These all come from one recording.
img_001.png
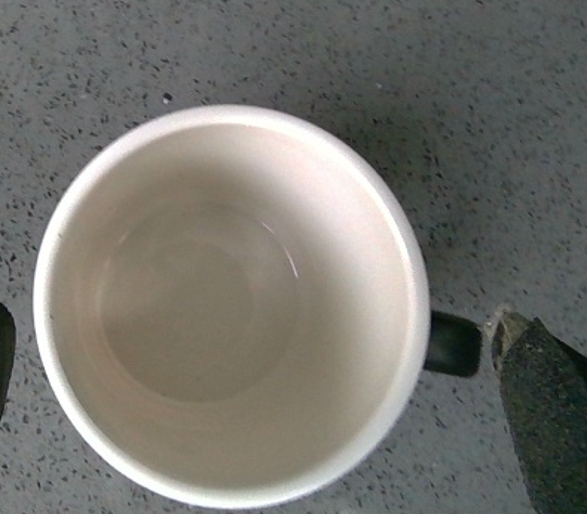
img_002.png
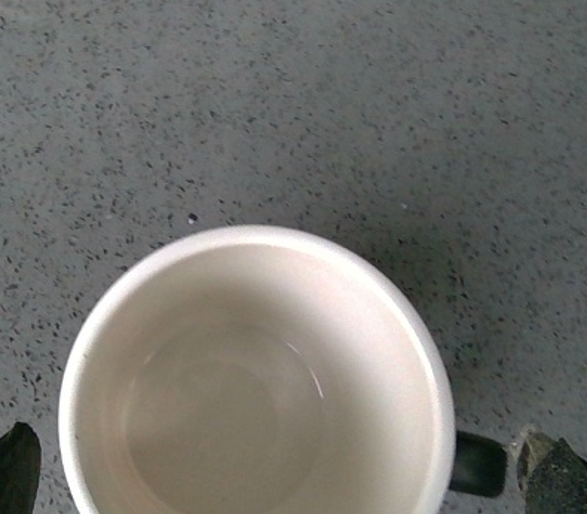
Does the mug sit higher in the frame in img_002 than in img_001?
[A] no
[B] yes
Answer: A
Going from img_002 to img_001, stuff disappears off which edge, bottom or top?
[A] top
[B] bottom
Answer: A
